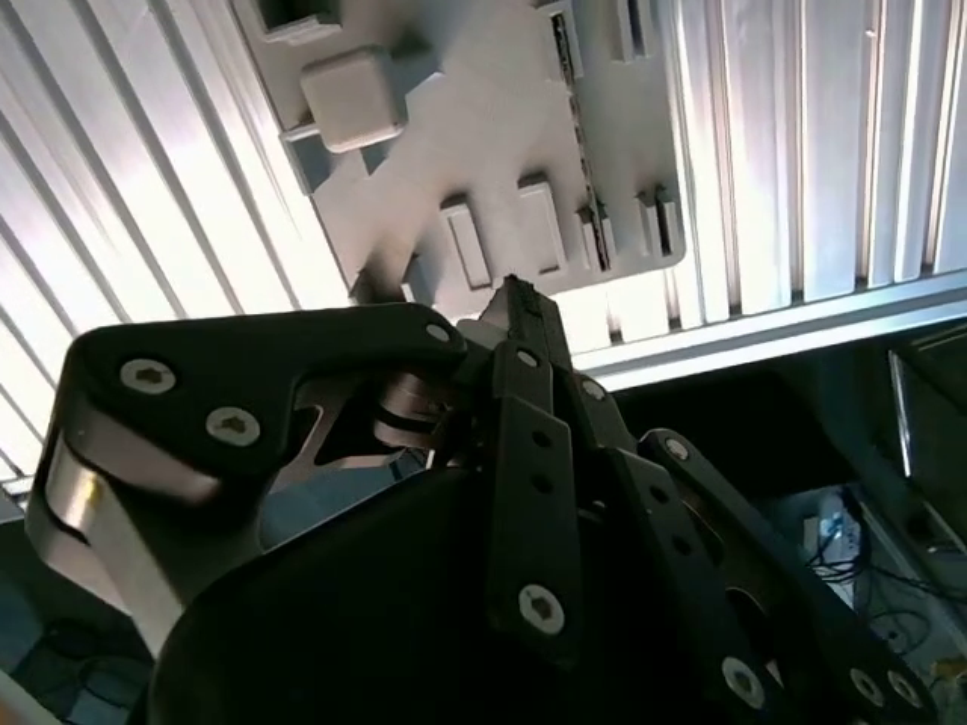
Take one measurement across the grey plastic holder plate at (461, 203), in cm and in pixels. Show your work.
True size ≈ 21.0 cm
Edges: (290, 157), (674, 157)
Apparent size = 674 − 290 = 384 px
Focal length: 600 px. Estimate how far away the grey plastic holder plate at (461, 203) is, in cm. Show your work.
Depth = focal length × true size ÷ apparent size = 600 × 21.0 ÷ 384 = 32.8 cm
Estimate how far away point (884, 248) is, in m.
0.369
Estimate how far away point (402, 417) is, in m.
0.115
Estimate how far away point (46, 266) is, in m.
0.383
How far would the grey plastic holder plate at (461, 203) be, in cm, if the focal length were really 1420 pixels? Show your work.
Depth = focal length × true size ÷ apparent size = 1420 × 21.0 ÷ 384 = 77.7 cm
